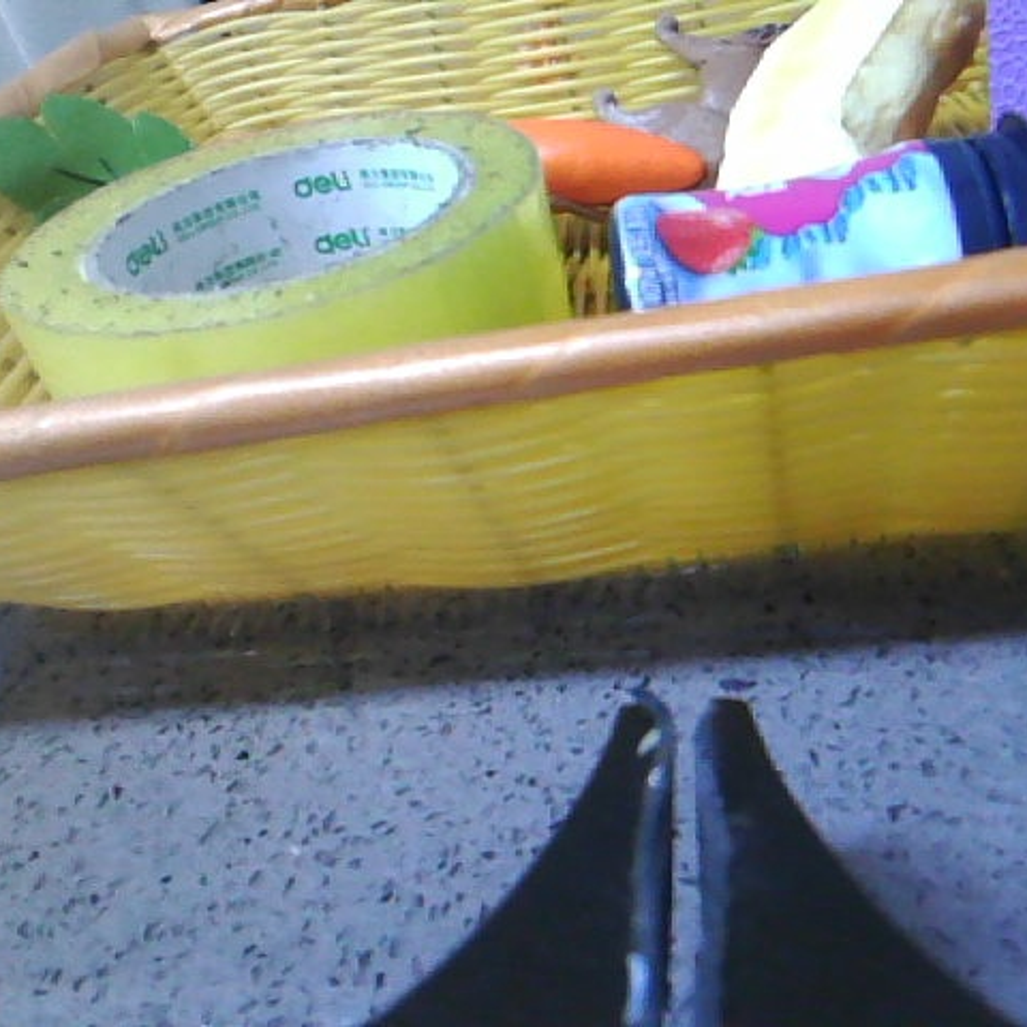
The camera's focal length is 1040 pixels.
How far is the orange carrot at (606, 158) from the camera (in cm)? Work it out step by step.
Actual size ≈ 2.2 cm
Edges: (604, 203), (609, 122)
Apparent size = √((609 − 604)² + (203 − 122)²) = 81 px
Depth = focal length × actual size / apparent size = 1040 × 2.2 / 81 = 28.2 cm
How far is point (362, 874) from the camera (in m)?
0.157
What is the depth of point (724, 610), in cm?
18.8
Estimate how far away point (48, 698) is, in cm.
19.9
